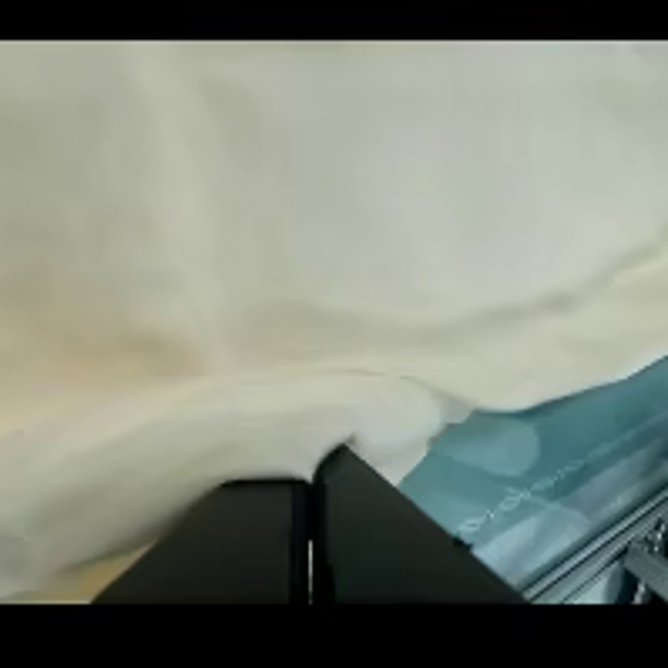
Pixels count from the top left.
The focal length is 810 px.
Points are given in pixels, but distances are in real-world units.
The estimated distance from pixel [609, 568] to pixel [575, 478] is 4 in.
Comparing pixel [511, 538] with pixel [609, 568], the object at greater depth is pixel [609, 568].
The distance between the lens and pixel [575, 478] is 19 in.
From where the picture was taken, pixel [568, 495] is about 19 in away.
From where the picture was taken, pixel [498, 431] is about 15 in away.
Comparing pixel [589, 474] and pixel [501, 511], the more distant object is pixel [589, 474].
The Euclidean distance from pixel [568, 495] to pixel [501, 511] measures 3 in.
